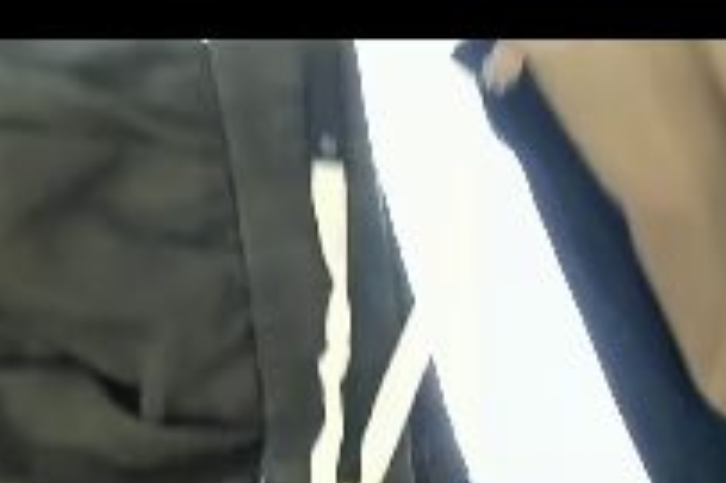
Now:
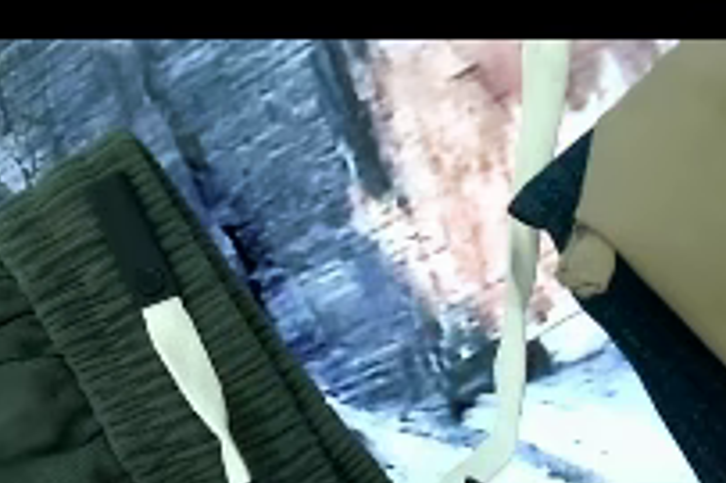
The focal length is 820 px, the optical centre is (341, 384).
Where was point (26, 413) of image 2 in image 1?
[25, 202]
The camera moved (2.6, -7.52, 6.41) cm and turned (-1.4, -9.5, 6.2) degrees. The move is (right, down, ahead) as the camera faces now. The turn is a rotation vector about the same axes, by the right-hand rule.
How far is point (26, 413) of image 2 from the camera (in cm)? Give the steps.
Same point in image 1: (25, 202)
Lens distortion: small
Without the rotation = (25, 202) rotated by (1.4, 9.5, -6.2) degrees = (154, 217)
Parallax in y = 217 - 413 = -196 px
Pixels from centre = 217 - 384 = -167 px
Depth = (focal length * move down - pixels from centre * move ahead) / parallax = (820 * (-7.52) - (-167) * 6.41) / (-196) = (-6166.4 - (-1070.47)) / (-196) = -5095.93 / (-196) = 26.0 cm
